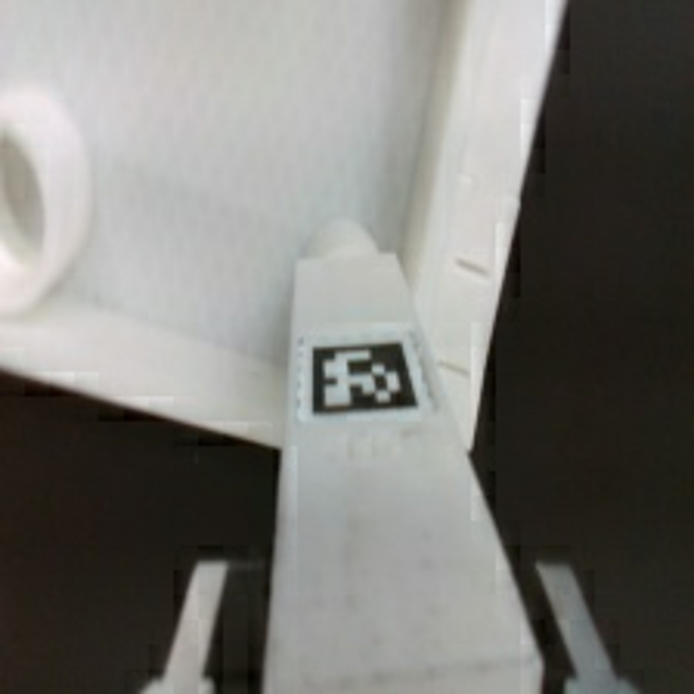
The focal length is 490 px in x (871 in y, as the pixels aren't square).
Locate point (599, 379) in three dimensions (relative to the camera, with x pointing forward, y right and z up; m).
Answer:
(0.203, 0.102, -0.009)

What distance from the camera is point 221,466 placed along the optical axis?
0.625ft

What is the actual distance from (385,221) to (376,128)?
0.019 m

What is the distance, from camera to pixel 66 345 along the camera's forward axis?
0.159 metres

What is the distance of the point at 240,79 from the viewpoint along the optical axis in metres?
0.164

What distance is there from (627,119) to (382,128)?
0.306 ft

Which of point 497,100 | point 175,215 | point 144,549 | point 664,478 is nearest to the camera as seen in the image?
point 497,100

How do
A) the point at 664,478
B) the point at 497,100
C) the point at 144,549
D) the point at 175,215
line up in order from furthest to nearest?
the point at 664,478 > the point at 144,549 > the point at 175,215 > the point at 497,100

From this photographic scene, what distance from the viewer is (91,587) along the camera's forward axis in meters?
0.194

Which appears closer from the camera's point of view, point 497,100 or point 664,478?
point 497,100

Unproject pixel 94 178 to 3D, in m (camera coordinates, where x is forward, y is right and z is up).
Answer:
(0.165, -0.087, 0.031)

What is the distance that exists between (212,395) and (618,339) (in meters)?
0.160

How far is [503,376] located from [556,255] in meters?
0.033

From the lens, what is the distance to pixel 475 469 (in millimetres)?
204

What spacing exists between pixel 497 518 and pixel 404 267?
3.18 inches

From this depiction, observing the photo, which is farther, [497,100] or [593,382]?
[593,382]

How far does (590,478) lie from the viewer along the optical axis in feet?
0.692

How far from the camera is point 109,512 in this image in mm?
189

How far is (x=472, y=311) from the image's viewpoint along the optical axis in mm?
161

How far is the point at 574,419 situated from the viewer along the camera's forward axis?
20.5 centimetres

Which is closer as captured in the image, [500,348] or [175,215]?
[175,215]

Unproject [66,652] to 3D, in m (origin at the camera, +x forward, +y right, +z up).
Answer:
(0.198, -0.115, -0.070)

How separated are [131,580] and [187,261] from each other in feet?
0.256
